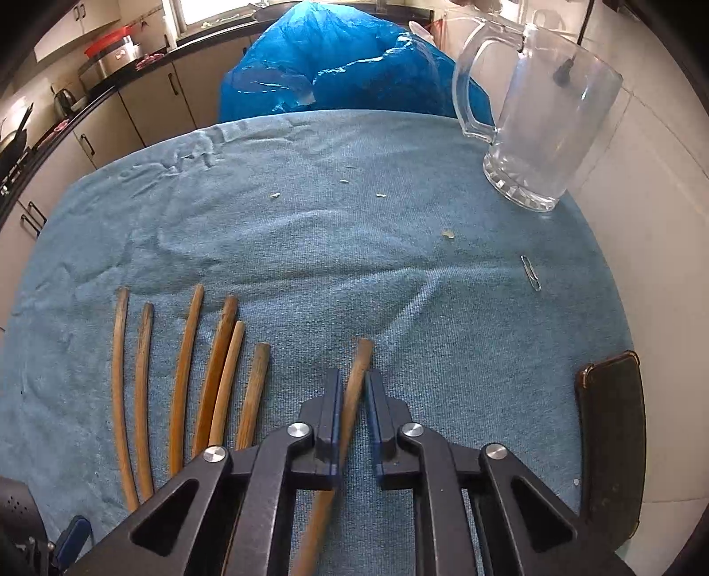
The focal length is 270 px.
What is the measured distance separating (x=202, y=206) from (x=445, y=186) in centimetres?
18.7

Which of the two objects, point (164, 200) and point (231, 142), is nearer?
point (164, 200)

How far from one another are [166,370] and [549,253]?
26.8cm

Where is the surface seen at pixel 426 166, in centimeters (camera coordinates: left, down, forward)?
(-6.3, -11.4, 19.5)

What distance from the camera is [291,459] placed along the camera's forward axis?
0.227 feet

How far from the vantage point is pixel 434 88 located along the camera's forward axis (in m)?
0.272

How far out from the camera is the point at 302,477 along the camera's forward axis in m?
0.066

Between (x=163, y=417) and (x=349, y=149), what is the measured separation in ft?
0.779

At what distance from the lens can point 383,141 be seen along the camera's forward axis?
0.210 metres

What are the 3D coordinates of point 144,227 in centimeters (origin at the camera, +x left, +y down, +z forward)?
(17.1, -6.5, 17.2)

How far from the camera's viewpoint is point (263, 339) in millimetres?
136

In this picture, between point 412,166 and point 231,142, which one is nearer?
point 412,166

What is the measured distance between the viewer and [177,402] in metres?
0.117

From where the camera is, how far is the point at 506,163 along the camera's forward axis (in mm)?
175

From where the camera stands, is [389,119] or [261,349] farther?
[389,119]

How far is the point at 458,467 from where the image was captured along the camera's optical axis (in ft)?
0.205

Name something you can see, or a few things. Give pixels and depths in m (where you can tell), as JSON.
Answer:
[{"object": "clear glass mug", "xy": [545, 124]}, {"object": "paper clip", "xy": [530, 273], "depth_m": 0.154}, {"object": "dark phone", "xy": [611, 443]}, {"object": "blue plastic bag", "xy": [336, 66]}]

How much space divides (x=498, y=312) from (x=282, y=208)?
15.4 centimetres
